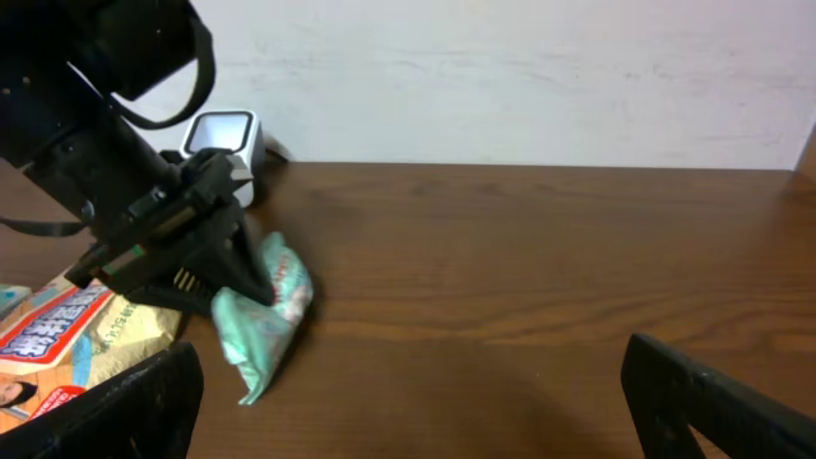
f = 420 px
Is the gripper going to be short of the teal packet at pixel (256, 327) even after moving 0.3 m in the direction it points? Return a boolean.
false
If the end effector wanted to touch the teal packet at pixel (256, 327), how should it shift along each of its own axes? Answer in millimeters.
left 98 mm, down 101 mm, forward 148 mm
